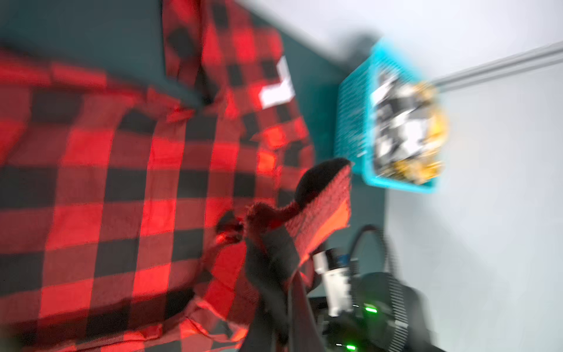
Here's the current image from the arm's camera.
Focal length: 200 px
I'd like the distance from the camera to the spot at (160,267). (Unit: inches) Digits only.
10.4
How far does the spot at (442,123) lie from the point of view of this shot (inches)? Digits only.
20.8
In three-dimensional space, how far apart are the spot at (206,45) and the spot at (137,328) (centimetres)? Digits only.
37.3
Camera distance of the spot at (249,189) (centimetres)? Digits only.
34.3
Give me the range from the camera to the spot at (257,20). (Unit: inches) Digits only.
13.9
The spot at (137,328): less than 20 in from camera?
Yes
